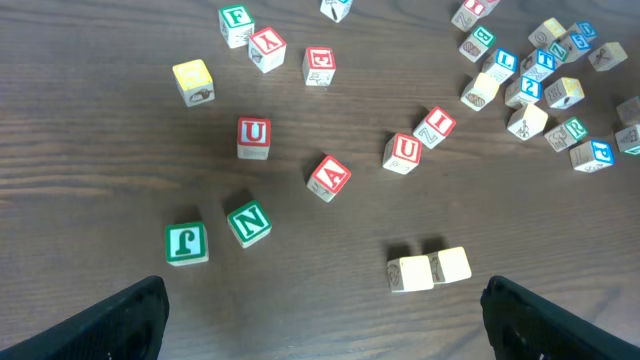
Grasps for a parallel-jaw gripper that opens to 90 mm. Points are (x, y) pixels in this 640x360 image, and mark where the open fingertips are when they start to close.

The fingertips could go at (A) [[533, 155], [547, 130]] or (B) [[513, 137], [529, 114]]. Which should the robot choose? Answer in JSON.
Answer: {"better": "B", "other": "misses"}

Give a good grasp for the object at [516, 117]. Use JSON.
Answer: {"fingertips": [[505, 114], [537, 136]]}

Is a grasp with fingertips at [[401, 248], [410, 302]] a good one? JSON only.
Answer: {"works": true}

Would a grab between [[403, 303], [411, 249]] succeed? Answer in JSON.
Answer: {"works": true}

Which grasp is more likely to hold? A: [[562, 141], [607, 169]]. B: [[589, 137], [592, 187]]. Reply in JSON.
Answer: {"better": "B", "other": "blocked"}

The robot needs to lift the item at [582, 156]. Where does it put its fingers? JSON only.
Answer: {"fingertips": [[578, 134], [595, 186]]}

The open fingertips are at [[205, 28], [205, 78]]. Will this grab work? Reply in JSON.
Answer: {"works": false, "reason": "finger_hits_object"}

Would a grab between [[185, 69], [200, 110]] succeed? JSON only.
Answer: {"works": true}

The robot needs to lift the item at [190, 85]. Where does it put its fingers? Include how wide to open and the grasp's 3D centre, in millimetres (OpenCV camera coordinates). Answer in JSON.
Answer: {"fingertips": [[170, 95], [219, 82]], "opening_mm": 52, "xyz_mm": [-132, -96, 338]}

